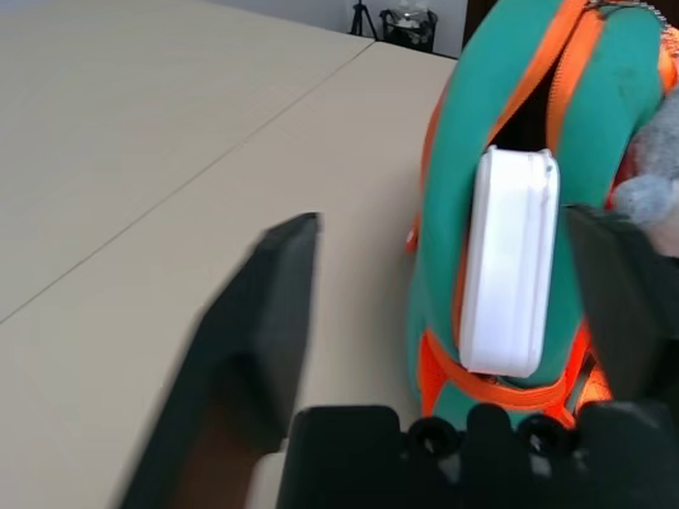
<question>How long is the pencil case near column 509, row 262 from one end to the other? Reply in plain English.</question>
<answer>I'd guess 0.087 metres.</answer>
<question>How wide is the pencil case near column 509, row 262 from the gripper's point of view? Reply in plain English.</question>
<answer>Approximately 0.030 metres.</answer>
